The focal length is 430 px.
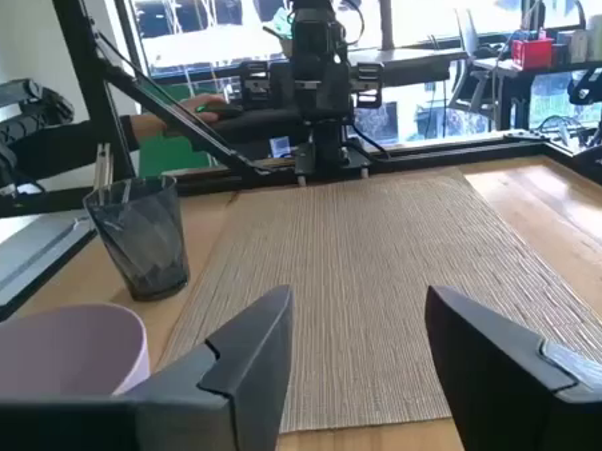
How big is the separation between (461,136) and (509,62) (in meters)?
1.596

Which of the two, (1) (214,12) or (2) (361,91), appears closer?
(2) (361,91)

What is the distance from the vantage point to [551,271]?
1.302 feet

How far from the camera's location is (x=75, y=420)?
0.035 m

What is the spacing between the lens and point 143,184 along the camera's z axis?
1.553ft

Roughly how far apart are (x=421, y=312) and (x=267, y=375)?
319 millimetres

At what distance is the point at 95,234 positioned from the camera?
0.650 m

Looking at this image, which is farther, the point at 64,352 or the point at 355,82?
the point at 355,82

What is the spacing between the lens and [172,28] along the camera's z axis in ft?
9.914

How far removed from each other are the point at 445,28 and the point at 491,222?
2.768 meters

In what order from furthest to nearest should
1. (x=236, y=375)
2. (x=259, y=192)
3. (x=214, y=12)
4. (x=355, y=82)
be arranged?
(x=214, y=12) > (x=259, y=192) > (x=355, y=82) > (x=236, y=375)

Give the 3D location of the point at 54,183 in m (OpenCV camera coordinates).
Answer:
(-0.451, -0.077, 0.809)

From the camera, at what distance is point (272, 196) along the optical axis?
690 millimetres

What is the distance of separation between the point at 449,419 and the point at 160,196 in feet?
1.048

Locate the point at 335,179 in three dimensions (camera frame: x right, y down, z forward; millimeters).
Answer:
(59, -77, 723)

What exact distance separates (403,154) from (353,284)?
15.79 inches

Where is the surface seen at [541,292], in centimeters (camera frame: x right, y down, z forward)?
(21.2, 6.0, 37.0)

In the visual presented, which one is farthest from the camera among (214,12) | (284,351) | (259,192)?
(214,12)

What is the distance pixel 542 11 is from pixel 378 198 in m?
2.819

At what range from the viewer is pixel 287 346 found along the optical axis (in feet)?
0.314

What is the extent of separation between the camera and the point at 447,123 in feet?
8.719

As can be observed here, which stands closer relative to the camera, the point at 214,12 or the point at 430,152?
the point at 430,152

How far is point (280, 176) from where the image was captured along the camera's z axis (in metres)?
0.734
